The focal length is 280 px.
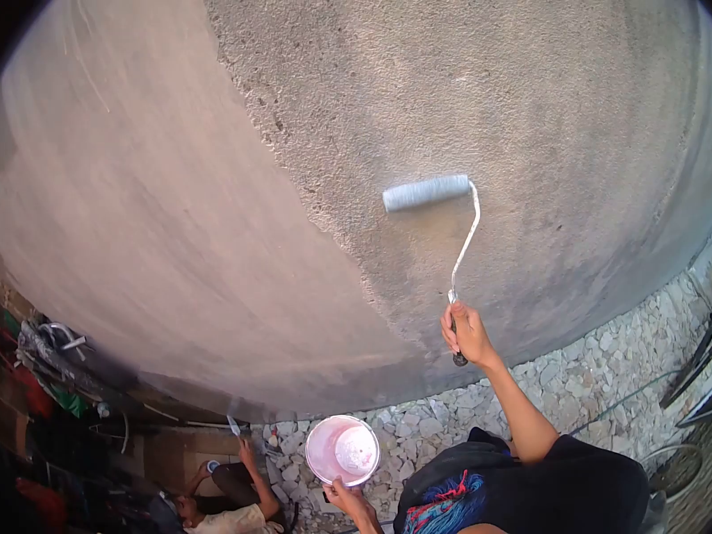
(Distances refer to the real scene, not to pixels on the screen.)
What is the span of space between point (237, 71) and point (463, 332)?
17.86 inches

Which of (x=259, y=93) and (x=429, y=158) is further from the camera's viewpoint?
(x=429, y=158)

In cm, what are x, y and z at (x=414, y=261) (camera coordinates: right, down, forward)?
(10.1, -1.0, 47.3)

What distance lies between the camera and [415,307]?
23.33 inches

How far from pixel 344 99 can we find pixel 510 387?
467 millimetres

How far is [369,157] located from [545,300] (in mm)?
731

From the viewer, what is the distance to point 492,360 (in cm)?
38.3

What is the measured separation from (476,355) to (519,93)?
0.387 metres

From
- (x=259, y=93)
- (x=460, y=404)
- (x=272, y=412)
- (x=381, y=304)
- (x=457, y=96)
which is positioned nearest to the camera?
(x=259, y=93)

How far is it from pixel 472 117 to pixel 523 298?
0.565 meters

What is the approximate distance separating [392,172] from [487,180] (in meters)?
0.145

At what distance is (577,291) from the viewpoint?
27.88 inches

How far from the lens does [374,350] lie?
0.736 m

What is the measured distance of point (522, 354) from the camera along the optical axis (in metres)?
1.172

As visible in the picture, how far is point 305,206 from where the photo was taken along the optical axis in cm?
35.2

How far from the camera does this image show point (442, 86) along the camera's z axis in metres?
0.245

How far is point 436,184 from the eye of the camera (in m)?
0.324

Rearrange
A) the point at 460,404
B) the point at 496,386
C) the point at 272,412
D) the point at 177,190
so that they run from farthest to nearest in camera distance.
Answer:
1. the point at 272,412
2. the point at 460,404
3. the point at 496,386
4. the point at 177,190

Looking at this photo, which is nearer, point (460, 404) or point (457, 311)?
point (457, 311)

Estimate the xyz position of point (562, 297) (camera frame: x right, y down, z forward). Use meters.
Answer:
(0.675, 0.098, 0.714)

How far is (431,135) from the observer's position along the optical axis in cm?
29.4

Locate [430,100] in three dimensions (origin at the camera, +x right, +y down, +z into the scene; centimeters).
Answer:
(8.0, -18.7, 25.9)

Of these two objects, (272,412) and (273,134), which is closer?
(273,134)
